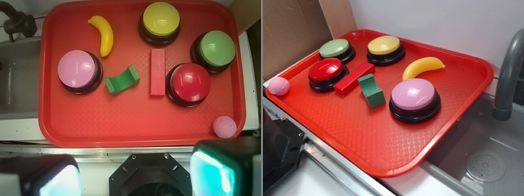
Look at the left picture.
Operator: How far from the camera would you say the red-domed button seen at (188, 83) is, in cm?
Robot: 26.9cm
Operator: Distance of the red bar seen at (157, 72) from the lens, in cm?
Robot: 28.7cm
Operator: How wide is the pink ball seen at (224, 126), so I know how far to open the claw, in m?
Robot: 0.043m
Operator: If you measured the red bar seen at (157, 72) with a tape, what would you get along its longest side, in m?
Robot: 0.092m
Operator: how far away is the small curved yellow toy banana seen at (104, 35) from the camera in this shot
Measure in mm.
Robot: 287mm
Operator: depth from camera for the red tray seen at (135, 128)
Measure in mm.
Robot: 292mm
